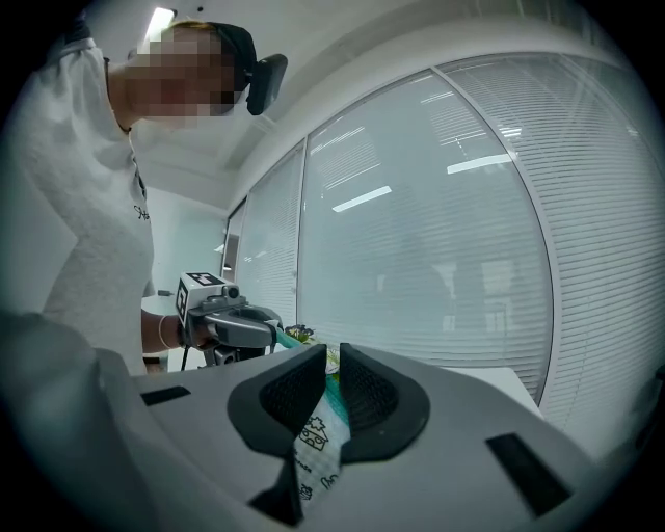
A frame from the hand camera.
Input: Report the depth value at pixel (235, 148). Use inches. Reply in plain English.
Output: The z-distance from the camera to pixel (235, 148) is 76.1 inches.
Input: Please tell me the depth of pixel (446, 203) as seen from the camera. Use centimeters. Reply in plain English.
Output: From where the picture was taken, pixel (446, 203) is about 46.4 centimeters away.
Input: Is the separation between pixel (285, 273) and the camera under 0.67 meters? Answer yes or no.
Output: No.
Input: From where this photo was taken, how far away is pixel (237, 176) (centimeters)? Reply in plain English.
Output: Pixel (237, 176) appears at a camera distance of 240.4 centimeters.
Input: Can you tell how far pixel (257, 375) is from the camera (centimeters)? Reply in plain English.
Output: The depth of pixel (257, 375) is 5.8 centimeters.
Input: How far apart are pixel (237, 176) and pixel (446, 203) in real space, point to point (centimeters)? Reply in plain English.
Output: Between pixel (237, 176) and pixel (446, 203), the distance is 327.7 centimeters.
